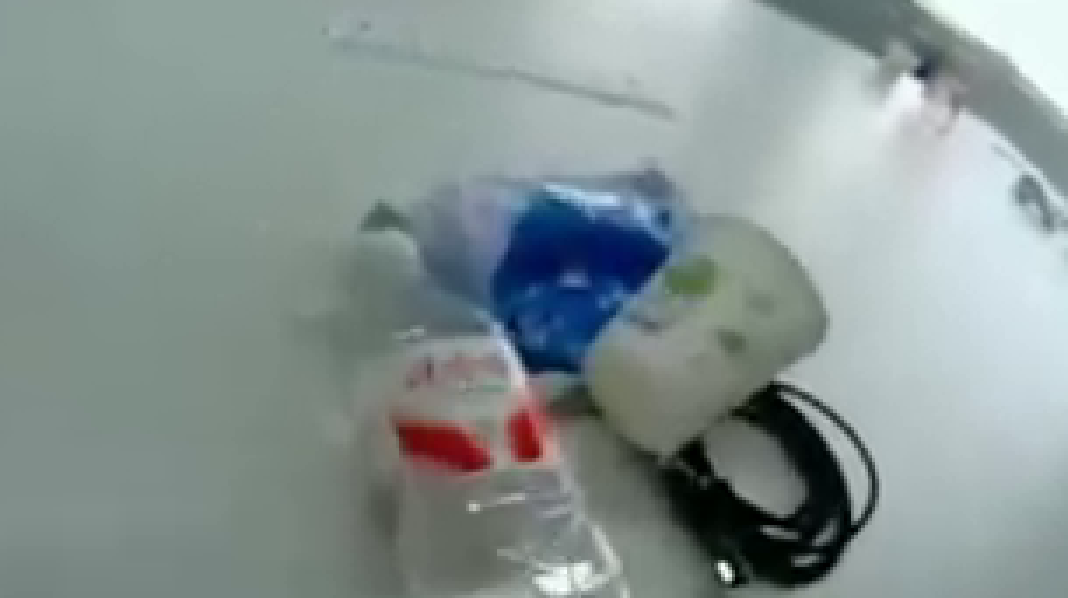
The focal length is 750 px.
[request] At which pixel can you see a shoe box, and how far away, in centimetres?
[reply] Not in this picture
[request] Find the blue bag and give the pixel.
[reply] (x=569, y=257)
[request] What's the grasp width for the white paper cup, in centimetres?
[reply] 5.8
